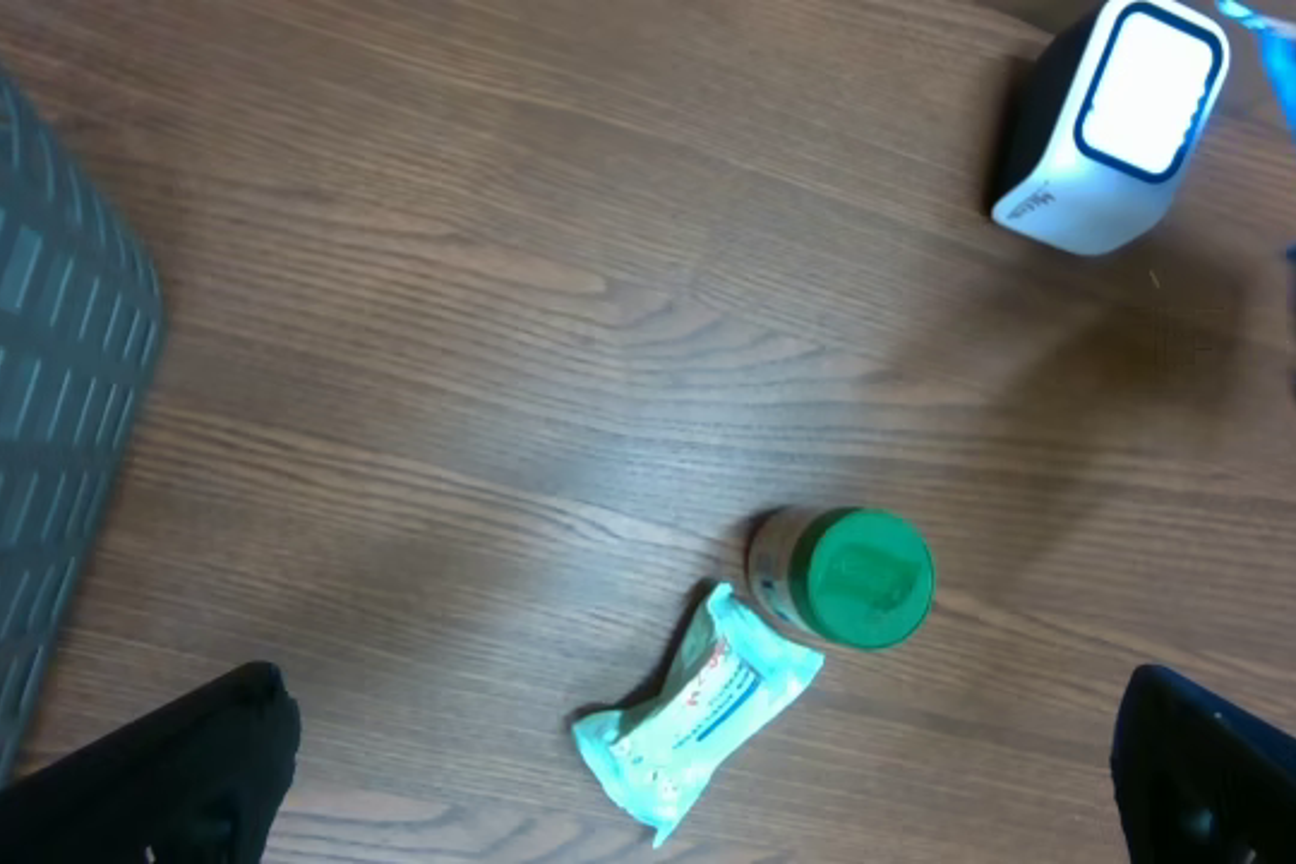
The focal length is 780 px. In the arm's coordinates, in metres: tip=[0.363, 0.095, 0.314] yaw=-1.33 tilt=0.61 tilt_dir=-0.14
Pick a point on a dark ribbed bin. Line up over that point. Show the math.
Dark ribbed bin: at (34, 332)
Spot straight below the gripper: (514, 559)
Gap right in the image ≈ -0.164 m
Gap up in the image ≈ 0.079 m
Image right, in the arm's axes = (cos(yaw), sin(yaw)) = (cos(-1.33), sin(-1.33)) = (0.238, -0.971)
Image up, in the arm's axes = (-sin(yaw), cos(yaw)) = (0.971, 0.238)
Move = gap right × image right + gap up × image up = -0.164 × (0.238, -0.971) + 0.079 × (0.971, 0.238) = (0.038, 0.178) m
Goal = tip + move = (0.363, 0.095) + (0.038, 0.178) = (0.401, 0.273) m
Length of the move = √(0.038² + 0.178²) = 0.182 m
Lined up already (within 0.02 m)? 0.182 ≥ 0.02, so no
